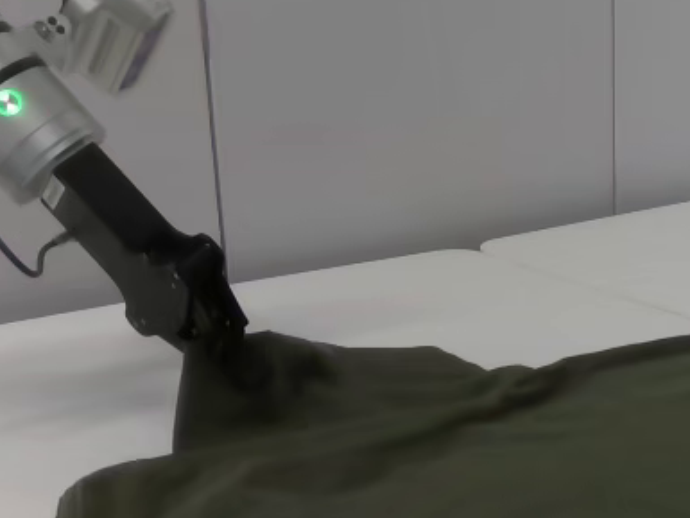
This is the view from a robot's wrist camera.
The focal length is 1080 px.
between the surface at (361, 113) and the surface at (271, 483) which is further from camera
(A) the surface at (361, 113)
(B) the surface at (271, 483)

A

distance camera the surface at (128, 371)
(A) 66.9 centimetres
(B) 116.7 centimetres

A

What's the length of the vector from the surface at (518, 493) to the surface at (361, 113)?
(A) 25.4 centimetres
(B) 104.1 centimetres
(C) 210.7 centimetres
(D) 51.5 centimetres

D

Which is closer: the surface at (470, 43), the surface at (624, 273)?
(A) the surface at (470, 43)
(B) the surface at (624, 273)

B

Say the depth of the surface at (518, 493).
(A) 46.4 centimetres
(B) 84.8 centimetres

A

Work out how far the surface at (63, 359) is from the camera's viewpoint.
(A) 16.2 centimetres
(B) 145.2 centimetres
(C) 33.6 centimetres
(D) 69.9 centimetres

D

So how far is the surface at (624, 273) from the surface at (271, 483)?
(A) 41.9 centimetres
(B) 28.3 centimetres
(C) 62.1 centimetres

A

